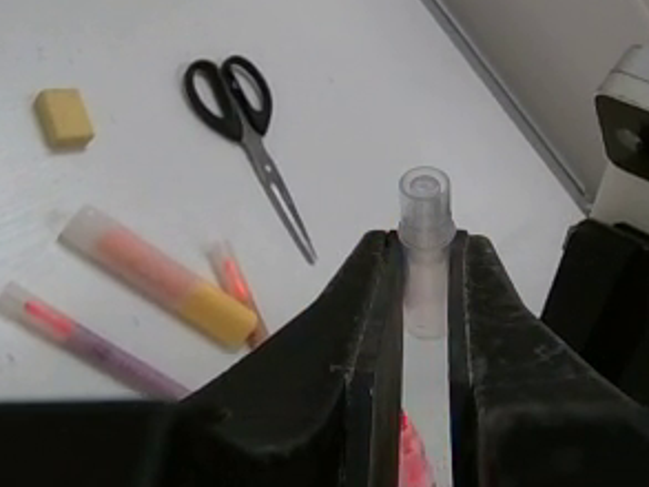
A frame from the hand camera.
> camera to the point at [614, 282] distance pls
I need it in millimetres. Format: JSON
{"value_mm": 258}
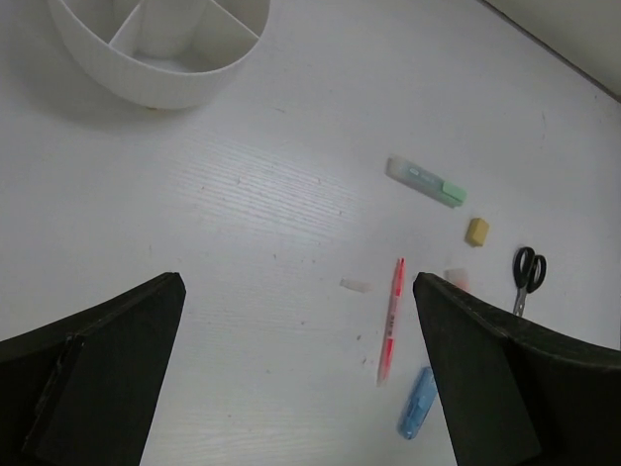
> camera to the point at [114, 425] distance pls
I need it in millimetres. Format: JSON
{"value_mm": 99}
